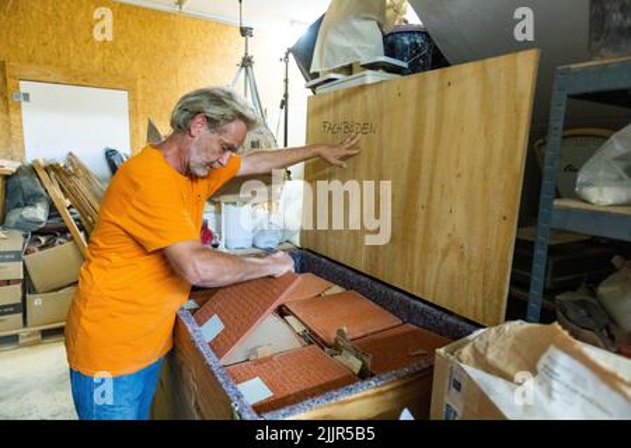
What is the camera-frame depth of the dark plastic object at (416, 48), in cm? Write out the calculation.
Opposite edges: (384, 54), (443, 54)
Physical size across the line of sight ≈ 19.0 cm
Apparent size = 443 − 384 = 59 px
Focal length ≈ 380 px
Depth = focal length × physical size ÷ apparent size = 380 × 19.0 ÷ 59 = 122.4 cm
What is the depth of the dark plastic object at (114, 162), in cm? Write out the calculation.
Opposite edges: (127, 156), (111, 174)
Physical size across the line of sight ≈ 25.7 cm
Apparent size = √((127 − 111)² + (174 − 156)²) = 24 px
Depth = focal length × physical size ÷ apparent size = 380 × 25.7 ÷ 24 = 406.9 cm
